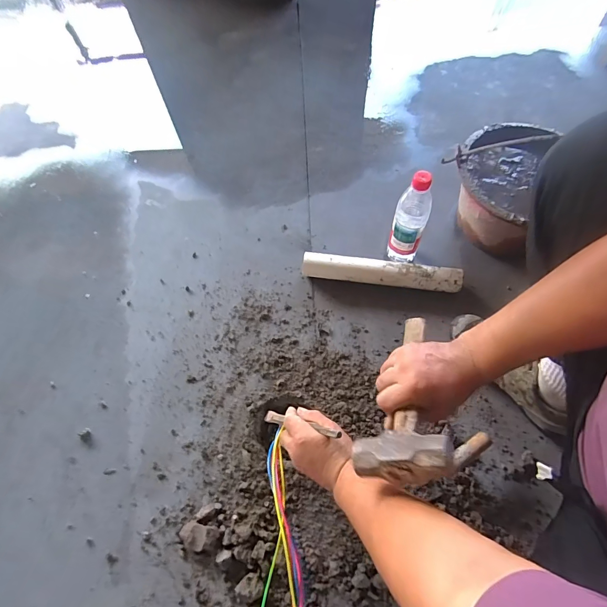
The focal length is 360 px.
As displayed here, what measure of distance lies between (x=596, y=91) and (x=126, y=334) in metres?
1.46

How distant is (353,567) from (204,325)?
0.50 m

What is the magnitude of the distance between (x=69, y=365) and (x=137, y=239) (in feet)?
1.02

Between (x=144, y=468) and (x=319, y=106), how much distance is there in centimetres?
101.4

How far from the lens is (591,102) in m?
1.05

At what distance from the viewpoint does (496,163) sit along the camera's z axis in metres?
0.74

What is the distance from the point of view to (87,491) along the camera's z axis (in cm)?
62.6

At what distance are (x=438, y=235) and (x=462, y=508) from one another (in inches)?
22.84

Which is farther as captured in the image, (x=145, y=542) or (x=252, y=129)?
(x=252, y=129)

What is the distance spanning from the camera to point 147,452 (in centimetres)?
64.8

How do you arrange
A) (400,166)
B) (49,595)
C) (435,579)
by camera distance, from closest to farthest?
(435,579)
(49,595)
(400,166)

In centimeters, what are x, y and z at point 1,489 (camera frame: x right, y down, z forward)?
(-51.2, 31.7, 64.0)

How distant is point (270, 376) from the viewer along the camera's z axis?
69.2 centimetres

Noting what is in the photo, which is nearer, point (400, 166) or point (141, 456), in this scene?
point (141, 456)

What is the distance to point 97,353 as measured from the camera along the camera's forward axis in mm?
736

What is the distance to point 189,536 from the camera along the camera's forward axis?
562 millimetres

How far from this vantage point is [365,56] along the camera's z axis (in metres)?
1.12

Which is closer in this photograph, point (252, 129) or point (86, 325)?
point (86, 325)

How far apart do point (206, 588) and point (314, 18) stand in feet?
5.09

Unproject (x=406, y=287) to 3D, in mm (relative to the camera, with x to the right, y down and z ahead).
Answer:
(217, -33, 754)

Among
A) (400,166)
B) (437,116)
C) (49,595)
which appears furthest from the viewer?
(437,116)

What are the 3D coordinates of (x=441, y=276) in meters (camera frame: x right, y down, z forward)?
(0.282, -0.053, 0.723)

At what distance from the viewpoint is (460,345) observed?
0.43 m
